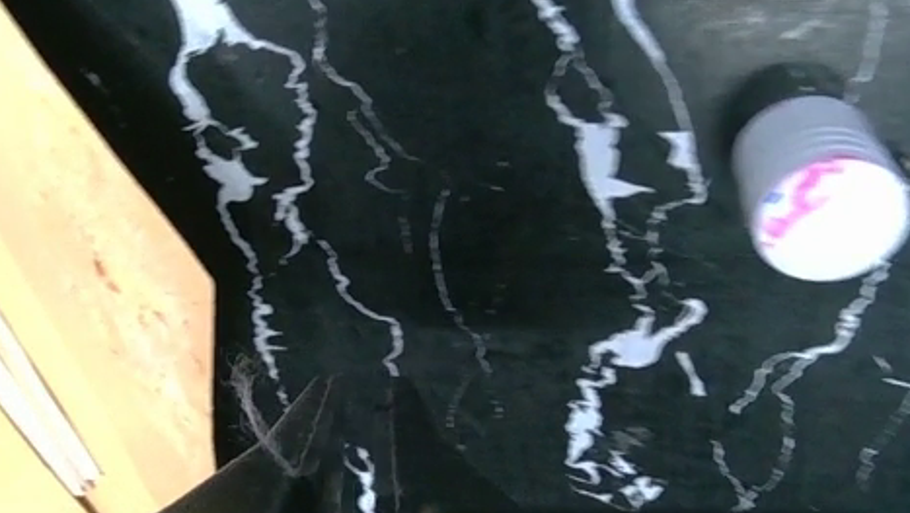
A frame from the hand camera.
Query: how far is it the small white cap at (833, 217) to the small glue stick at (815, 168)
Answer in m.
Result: 0.008 m
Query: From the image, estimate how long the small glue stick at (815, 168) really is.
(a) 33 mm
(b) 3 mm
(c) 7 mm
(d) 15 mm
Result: a
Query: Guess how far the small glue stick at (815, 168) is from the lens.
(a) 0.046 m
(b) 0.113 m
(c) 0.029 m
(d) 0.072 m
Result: b
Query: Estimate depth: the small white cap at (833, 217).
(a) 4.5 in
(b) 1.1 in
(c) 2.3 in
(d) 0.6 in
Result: a
